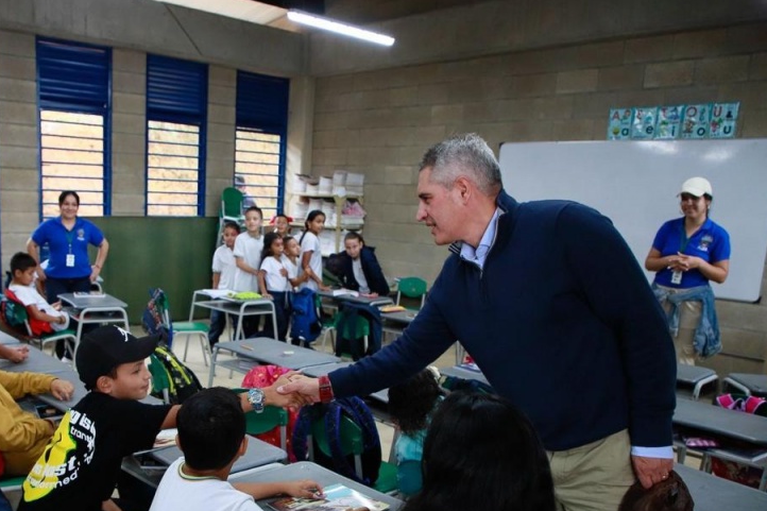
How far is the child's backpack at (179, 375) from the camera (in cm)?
345.9
